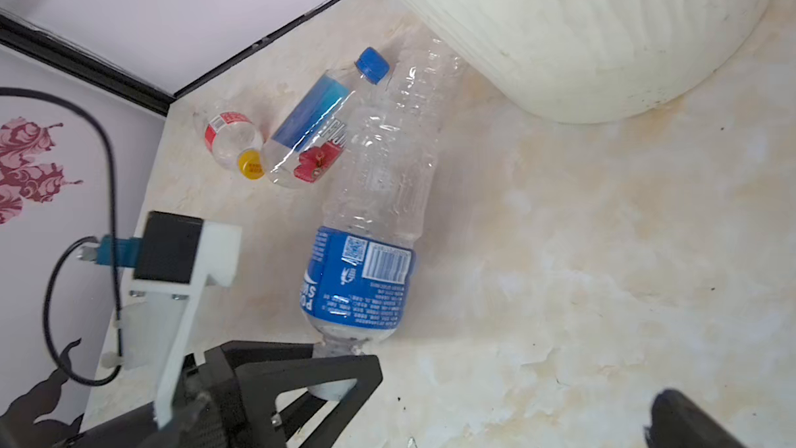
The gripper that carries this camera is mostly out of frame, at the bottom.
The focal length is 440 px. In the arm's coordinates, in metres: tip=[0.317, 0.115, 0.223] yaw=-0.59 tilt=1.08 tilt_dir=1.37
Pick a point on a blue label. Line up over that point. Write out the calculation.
Blue label: pixel (357, 273)
Where the gripper would land: (655, 426)
Offset right in the image: about -0.115 m
Offset up in the image: about 0.069 m
Image right, in the arm's axes = (cos(yaw), sin(yaw)) = (cos(-0.59), sin(-0.59)) = (0.831, -0.556)
Image up, in the arm's axes = (-sin(yaw), cos(yaw)) = (0.556, 0.831)
Move = offset right * image right + offset up * image up = -0.115 * (0.831, -0.556) + 0.069 * (0.556, 0.831) = (-0.057, 0.121) m
Goal = tip + move = (0.317, 0.115) + (-0.057, 0.121) = (0.260, 0.236) m
Length of the move = sqrt((-0.057)^2 + 0.121^2) = 0.134 m
Lined up already (within 0.02 m)? 0.134 >= 0.02, so no
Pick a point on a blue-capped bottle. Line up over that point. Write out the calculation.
Blue-capped bottle: pixel (301, 153)
Where the gripper would land: (655, 426)
Offset right in the image: about -0.284 m
Offset up in the image: about 0.231 m
Image right, in the arm's axes = (cos(yaw), sin(yaw)) = (cos(-0.59), sin(-0.59)) = (0.831, -0.556)
Image up, in the arm's axes = (-sin(yaw), cos(yaw)) = (0.556, 0.831)
Move = offset right * image right + offset up * image up = -0.284 * (0.831, -0.556) + 0.231 * (0.556, 0.831) = (-0.108, 0.350) m
Goal = tip + move = (0.317, 0.115) + (-0.108, 0.350) = (0.209, 0.465) m
Length of the move = sqrt((-0.108)^2 + 0.350^2) = 0.366 m
Lined up already (within 0.02 m)? 0.366 >= 0.02, so no
